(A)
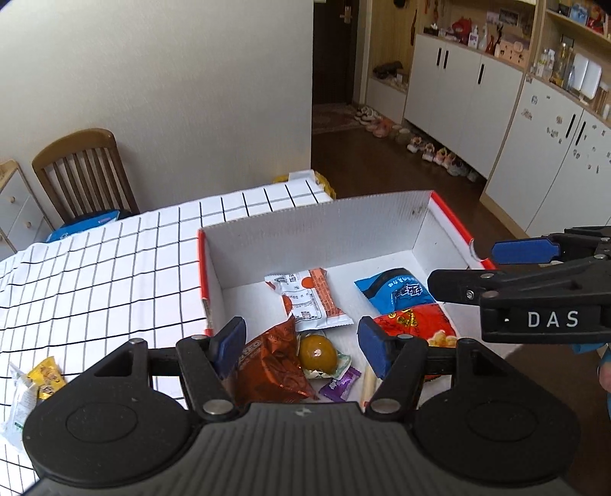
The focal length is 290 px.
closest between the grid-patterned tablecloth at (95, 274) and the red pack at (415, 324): the red pack
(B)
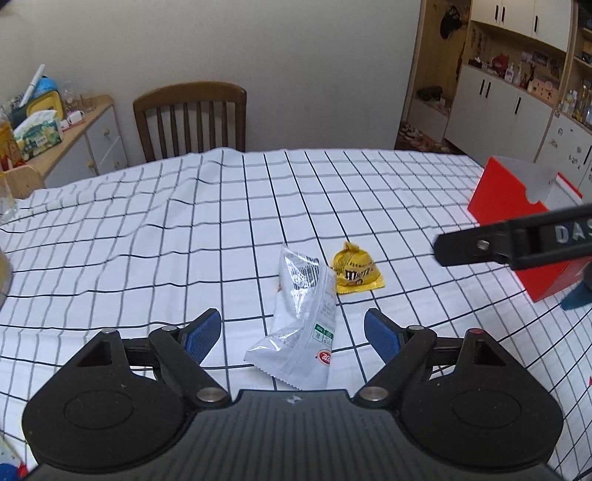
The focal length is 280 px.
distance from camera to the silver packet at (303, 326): 207 millimeters
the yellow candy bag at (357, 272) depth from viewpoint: 263 millimeters
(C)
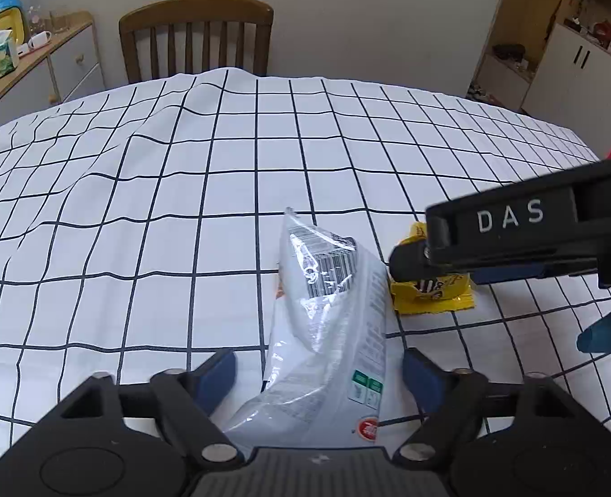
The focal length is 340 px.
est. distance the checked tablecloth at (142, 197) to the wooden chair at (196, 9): 793 millimeters
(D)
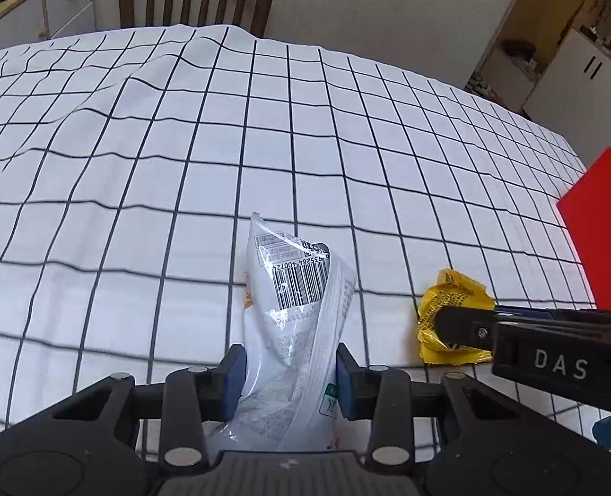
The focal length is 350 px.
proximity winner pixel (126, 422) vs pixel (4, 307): pixel (126, 422)
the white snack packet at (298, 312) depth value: 135 millimeters
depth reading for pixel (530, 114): 2020 millimeters
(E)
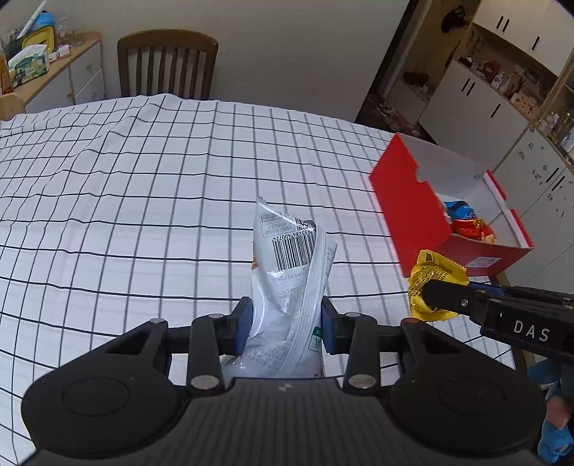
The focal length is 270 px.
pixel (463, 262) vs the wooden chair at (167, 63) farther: the wooden chair at (167, 63)
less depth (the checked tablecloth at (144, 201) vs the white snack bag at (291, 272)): the white snack bag
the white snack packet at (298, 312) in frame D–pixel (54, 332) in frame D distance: 129 millimeters
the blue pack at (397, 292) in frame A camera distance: 299 millimeters
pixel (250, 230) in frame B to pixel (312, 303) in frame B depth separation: 113 millimeters
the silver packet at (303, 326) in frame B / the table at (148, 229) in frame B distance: 235 millimeters
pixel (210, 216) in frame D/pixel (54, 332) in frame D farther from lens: pixel (210, 216) in frame D
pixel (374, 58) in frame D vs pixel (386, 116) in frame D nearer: pixel (386, 116) in frame D
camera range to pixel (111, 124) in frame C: 286 millimeters
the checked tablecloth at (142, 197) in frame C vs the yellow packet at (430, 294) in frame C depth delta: 46 millimeters
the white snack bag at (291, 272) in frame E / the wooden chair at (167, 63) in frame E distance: 1148 millimeters
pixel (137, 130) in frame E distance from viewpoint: 395 millimeters
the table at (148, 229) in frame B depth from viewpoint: 317 millimeters
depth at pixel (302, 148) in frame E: 463 millimeters
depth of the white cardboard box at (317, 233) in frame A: 321 millimeters
